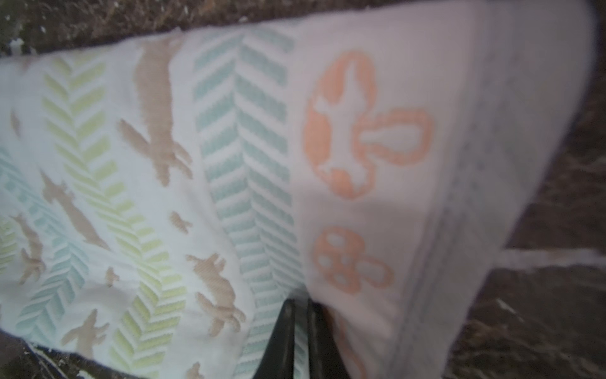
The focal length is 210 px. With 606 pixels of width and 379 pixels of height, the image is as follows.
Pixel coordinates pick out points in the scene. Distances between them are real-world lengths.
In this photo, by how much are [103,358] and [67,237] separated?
0.202 ft

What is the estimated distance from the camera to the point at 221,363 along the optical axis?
101 mm

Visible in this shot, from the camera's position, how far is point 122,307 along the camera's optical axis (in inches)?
4.46

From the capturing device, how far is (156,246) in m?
0.097

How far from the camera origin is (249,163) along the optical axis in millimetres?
64

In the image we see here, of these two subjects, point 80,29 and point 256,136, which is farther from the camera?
point 80,29

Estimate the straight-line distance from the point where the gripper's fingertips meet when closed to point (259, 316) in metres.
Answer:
0.021

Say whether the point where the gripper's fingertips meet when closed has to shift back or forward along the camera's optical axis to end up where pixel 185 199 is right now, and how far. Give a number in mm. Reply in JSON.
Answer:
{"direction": "back", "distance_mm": 17}

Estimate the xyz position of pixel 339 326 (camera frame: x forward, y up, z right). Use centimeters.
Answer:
(8.4, -5.1, 1.5)

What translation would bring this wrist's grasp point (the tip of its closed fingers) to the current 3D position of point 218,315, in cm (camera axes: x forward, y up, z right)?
(1.2, -0.9, -4.1)

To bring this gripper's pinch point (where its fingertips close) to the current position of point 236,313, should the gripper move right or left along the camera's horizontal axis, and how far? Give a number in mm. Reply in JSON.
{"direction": "left", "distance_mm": 31}

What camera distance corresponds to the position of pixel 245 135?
2.40 inches

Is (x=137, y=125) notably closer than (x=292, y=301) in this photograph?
Yes

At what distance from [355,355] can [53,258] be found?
0.567 feet

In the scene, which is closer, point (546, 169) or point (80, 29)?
point (546, 169)

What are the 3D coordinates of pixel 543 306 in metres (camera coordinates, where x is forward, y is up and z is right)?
(0.077, -0.040, 0.088)

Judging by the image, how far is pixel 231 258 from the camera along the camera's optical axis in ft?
0.294

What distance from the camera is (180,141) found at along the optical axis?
6.8 cm

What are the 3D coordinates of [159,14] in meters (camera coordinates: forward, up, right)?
(0.092, 0.071, -0.062)

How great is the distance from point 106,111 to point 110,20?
62 millimetres

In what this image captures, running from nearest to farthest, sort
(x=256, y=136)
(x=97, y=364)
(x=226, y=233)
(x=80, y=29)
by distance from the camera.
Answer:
(x=256, y=136) → (x=226, y=233) → (x=80, y=29) → (x=97, y=364)

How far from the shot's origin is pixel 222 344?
0.103 metres

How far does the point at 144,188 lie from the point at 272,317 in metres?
0.075

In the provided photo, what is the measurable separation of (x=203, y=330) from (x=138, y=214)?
6.3 centimetres

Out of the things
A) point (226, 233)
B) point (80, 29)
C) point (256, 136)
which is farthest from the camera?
point (80, 29)

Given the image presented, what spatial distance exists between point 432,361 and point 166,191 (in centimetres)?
12.5

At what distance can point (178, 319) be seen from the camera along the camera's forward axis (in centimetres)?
10.9
